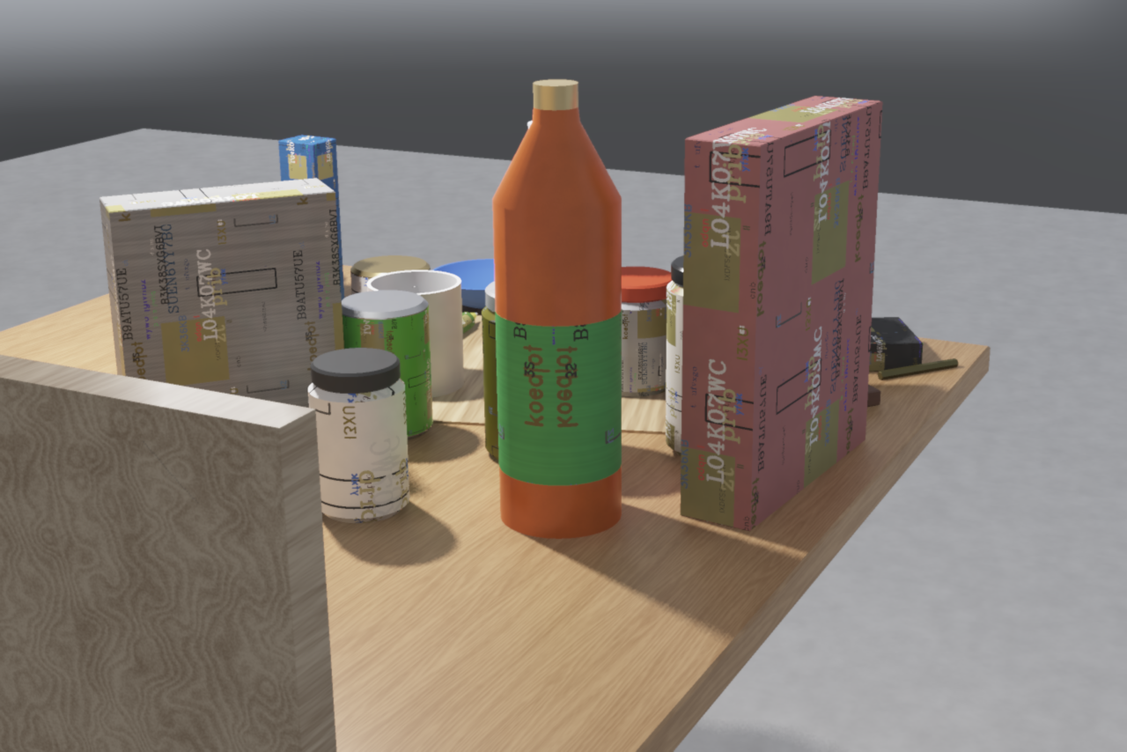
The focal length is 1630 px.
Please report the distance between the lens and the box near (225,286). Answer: 4.0 feet
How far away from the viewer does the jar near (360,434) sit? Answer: 3.8 feet
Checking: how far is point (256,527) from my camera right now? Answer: 1.8 feet
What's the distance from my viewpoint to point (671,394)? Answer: 4.2 feet
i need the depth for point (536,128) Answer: 3.6 feet
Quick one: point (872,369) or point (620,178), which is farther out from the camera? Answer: Point (620,178)
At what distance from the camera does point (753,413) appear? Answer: 3.7 feet
